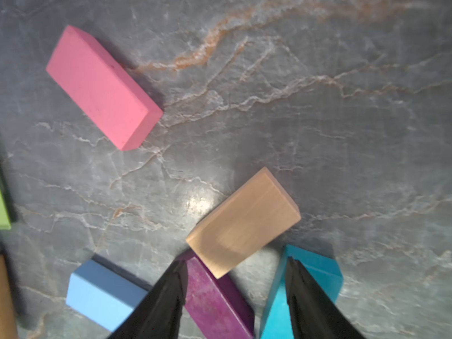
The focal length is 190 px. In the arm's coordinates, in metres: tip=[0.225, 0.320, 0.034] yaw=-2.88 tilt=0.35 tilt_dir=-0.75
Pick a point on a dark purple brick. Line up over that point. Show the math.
Dark purple brick: pixel (217, 299)
Where the gripper would land: (238, 260)
Gap right in the picture ≈ -0.012 m
Gap up in the picture ≈ -0.027 m
Picture right, in the arm's axes = (cos(yaw), sin(yaw)) = (cos(-2.88), sin(-2.88)) = (-0.966, -0.259)
Picture up, in the arm's axes = (-sin(yaw), cos(yaw)) = (0.259, -0.966)
Move = gap right × picture right + gap up × picture up = -0.012 × (-0.966, -0.259) + (-0.027) × (0.259, -0.966) = (0.005, 0.029) m
New position = tip + move = (0.225, 0.320) + (0.005, 0.029) = (0.230, 0.349) m
Length of the move = √(0.005² + 0.029²) = 0.029 m
Lined up already (within 0.02 m)? 0.029 ≥ 0.02, so no
